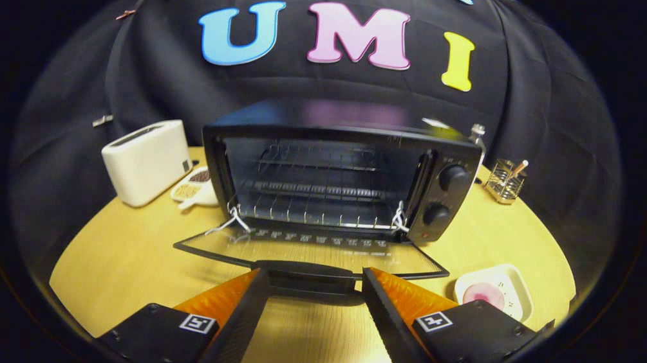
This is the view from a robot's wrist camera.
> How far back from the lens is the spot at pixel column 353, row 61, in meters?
Around 0.589 m.
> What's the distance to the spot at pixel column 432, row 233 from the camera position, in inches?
10.6 in.
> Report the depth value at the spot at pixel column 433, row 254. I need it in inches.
It's roughly 10.8 in from the lens.
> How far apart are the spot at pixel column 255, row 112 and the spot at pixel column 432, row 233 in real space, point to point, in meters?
0.311 m or so.
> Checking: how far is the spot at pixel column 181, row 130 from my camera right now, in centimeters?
Maybe 40.1 cm.
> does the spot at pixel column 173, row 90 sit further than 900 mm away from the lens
nope
